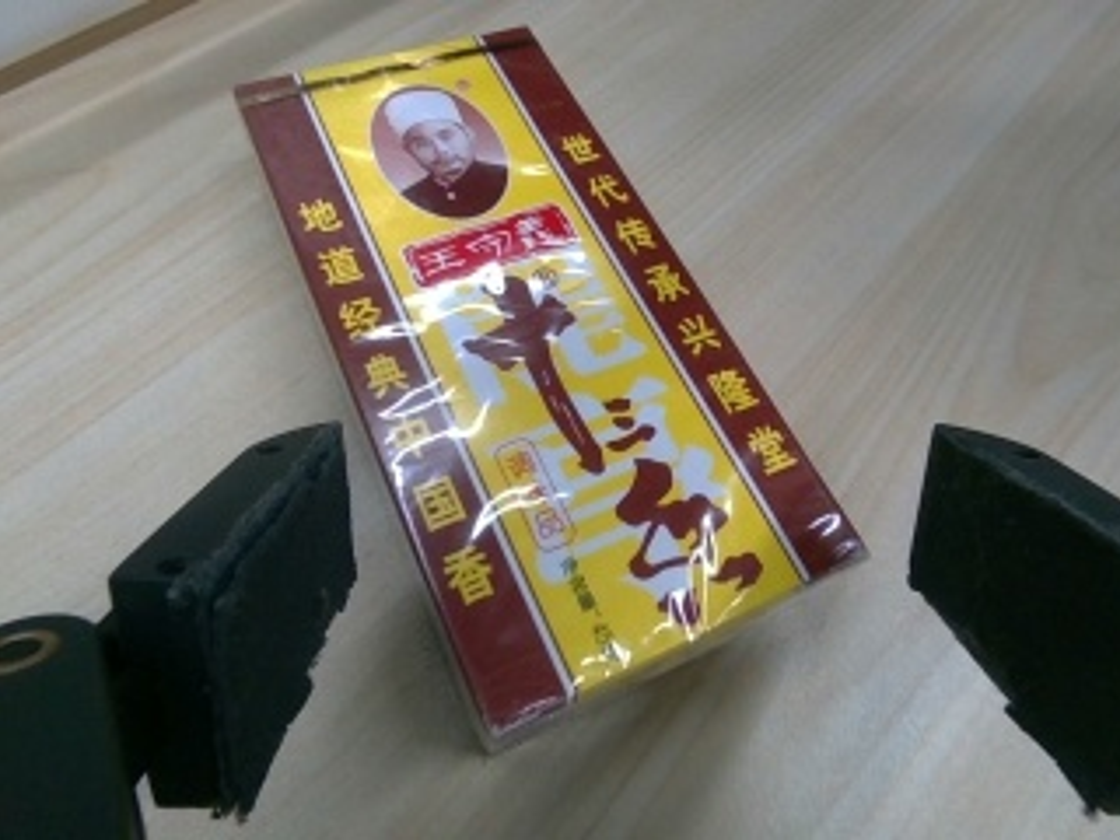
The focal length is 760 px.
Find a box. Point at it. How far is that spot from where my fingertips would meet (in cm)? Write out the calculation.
Where the fingertips would meet: pixel (636, 464), depth ≈ 11.2 cm
Box: pixel (614, 502), depth ≈ 10.5 cm
Ahead = object depth − fingertip depth = 10.5 − 11.2 = -0.7 cm
Right of the fingertips ≈ -0.4 cm
Down from the fingertips ≈ 0.5 cm
Distance = √(ahead² + right² + down²) = √((-0.7)² + (-0.4)² + 0.5²) = 0.9 cm
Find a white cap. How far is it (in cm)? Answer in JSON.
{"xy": [421, 106], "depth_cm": 13.8}
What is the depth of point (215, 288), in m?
0.143
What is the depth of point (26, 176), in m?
0.150
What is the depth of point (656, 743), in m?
0.114
